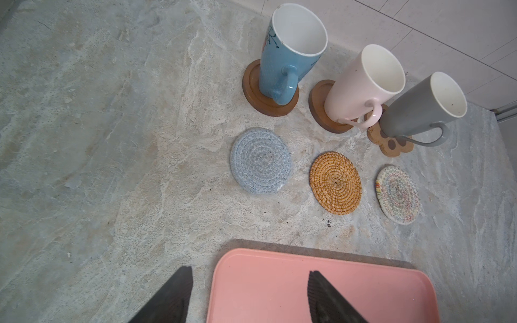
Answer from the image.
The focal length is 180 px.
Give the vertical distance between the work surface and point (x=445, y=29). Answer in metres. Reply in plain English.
It's 0.090 m up.

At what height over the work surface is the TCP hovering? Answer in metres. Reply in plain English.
The drop is 0.171 m.

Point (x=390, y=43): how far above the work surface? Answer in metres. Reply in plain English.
Its height is 0.030 m.

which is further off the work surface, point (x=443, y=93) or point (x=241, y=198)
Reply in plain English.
Point (x=443, y=93) is higher.

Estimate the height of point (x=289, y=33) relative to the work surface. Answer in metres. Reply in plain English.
It's 0.087 m up.

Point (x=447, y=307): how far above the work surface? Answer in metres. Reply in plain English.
Its height is 0.000 m.

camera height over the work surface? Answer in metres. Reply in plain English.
The camera is at 0.272 m.

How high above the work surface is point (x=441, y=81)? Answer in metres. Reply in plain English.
Its height is 0.103 m.

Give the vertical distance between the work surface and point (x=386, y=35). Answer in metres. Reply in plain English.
Its height is 0.040 m.

